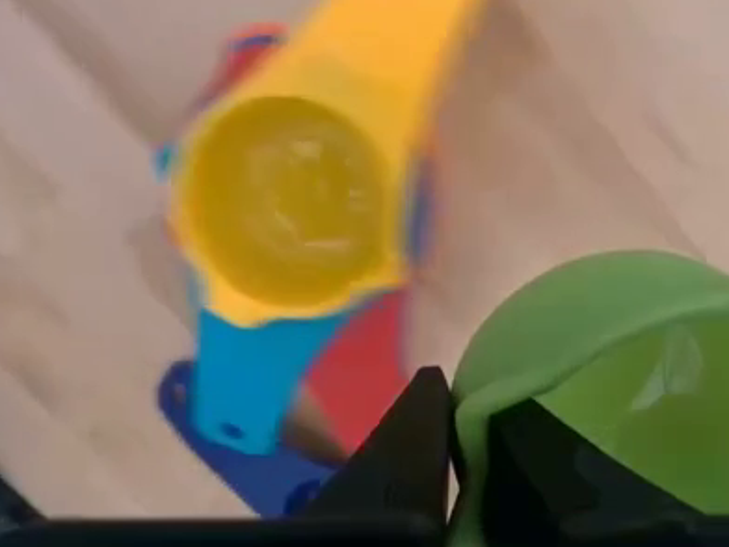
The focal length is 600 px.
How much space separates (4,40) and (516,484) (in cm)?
26.9

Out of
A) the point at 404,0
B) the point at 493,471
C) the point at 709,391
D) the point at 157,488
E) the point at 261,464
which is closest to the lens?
the point at 493,471

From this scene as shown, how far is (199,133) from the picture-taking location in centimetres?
17.0

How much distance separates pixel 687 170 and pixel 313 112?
13.7 centimetres

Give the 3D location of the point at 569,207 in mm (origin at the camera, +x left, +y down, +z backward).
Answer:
(-77, -25, -223)

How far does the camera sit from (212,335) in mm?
197

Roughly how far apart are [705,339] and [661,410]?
17 mm

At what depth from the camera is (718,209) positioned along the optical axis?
0.21 meters

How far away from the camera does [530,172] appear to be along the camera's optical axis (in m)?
0.22

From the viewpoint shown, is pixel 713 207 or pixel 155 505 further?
pixel 155 505

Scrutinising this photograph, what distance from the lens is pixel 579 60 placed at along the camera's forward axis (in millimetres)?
208

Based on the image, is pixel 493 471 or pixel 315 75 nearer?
pixel 493 471

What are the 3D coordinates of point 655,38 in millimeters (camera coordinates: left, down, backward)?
(-99, -80, -201)

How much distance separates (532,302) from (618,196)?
0.466 ft

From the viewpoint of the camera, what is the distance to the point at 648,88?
0.20 meters

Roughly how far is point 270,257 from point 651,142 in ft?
0.46

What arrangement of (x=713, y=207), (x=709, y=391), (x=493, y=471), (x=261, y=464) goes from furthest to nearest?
(x=261, y=464) > (x=713, y=207) > (x=709, y=391) > (x=493, y=471)

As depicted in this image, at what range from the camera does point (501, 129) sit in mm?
220

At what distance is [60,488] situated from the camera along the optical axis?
32.0cm

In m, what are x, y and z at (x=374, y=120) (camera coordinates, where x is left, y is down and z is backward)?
(-0.003, -0.040, -0.161)

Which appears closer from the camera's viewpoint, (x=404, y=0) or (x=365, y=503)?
(x=365, y=503)

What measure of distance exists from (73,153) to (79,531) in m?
0.26

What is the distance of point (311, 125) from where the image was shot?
6.84 inches
